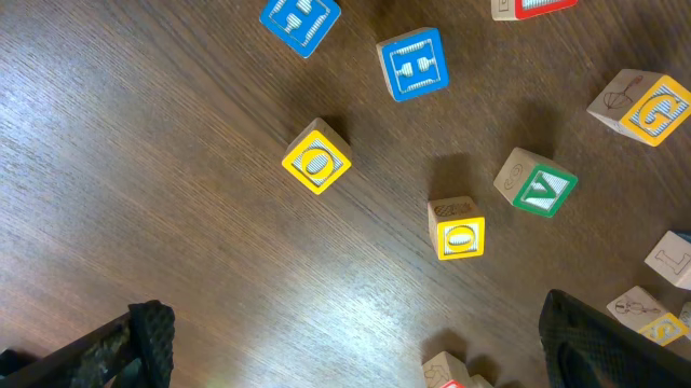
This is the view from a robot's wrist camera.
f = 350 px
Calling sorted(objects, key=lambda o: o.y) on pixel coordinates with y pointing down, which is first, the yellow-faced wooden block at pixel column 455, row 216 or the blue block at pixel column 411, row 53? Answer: the blue block
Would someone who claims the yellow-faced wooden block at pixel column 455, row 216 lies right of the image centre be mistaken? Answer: no
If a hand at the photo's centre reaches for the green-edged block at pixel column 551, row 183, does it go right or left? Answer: right
